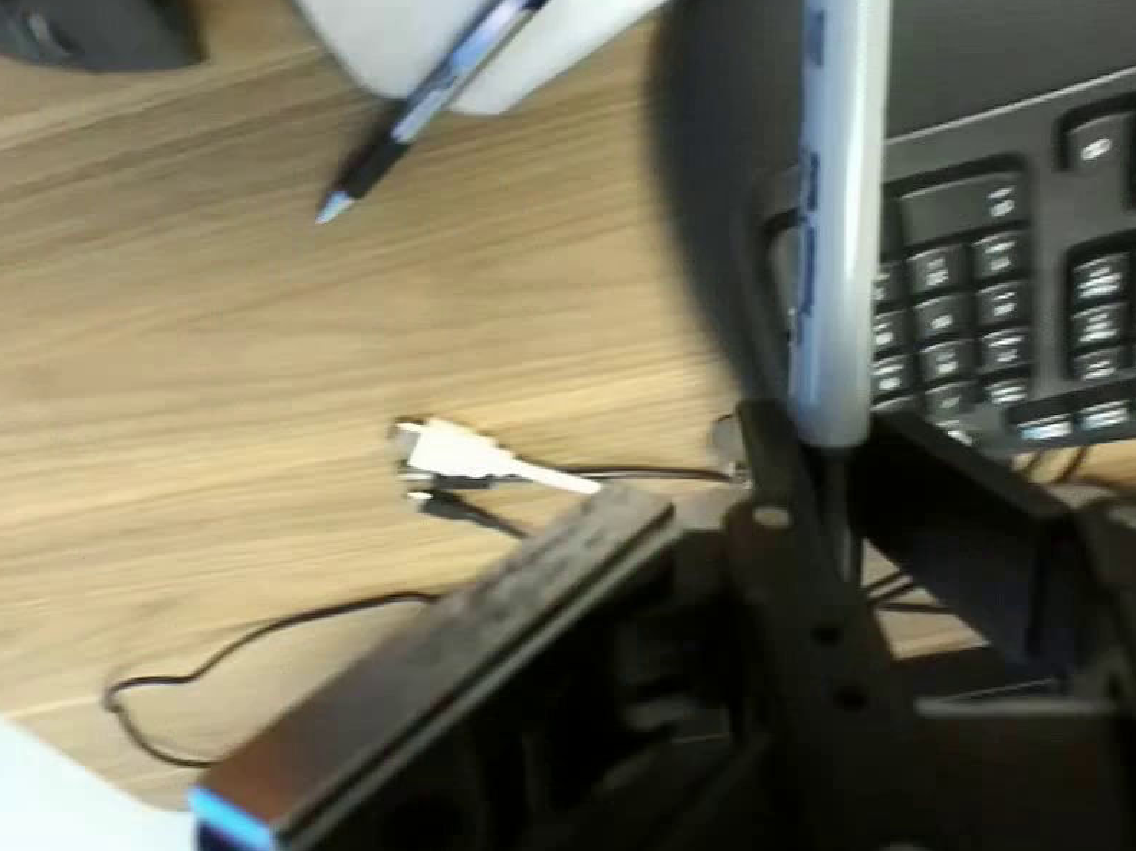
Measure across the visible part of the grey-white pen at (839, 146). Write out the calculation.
Real size ≈ 1.1 cm
Edge pixels: (801, 145), (883, 149)
Apparent size = √((883 − 801)² + (149 − 145)²) = 82 px
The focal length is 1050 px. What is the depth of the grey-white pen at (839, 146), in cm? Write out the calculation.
Distance from the camera = focal length × real size / apparent size = 1050 × 1.1 / 82 = 14.1 cm
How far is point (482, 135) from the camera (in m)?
0.305
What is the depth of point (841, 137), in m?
0.146
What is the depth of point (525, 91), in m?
0.288
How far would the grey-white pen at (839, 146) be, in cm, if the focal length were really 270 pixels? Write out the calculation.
Distance from the camera = focal length × real size / apparent size = 270 × 1.1 / 82 = 3.6 cm
